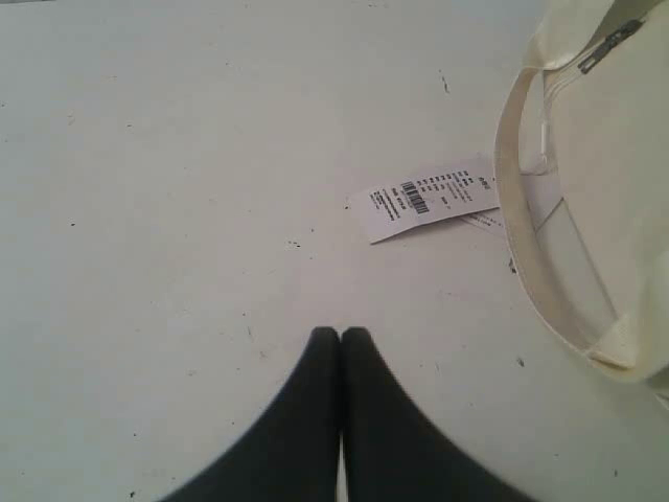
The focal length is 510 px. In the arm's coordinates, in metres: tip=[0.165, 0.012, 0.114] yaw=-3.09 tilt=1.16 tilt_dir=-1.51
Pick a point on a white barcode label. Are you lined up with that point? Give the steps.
White barcode label: at (424, 198)
Spot straight below the gripper: below the image
Gap right in the image ≈ 0.059 m
Gap up in the image ≈ 0.203 m
Image right, in the arm's axes = (cos(yaw), sin(yaw)) = (cos(-3.09), sin(-3.09)) = (-0.999, -0.052)
Image up, in the arm's axes = (-sin(yaw), cos(yaw)) = (0.052, -0.999)
Move = gap right × image right + gap up × image up = 0.059 × (-0.999, -0.052) + 0.203 × (0.052, -0.999) = (-0.048, -0.206) m
Goal = tip + move = (0.165, 0.012) + (-0.048, -0.206) = (0.117, -0.194) m
Distance to move = √((-0.048)² + (-0.206)²) = 0.212 m
Lined up (within 0.02 m)? 0.212 ≥ 0.02, so no
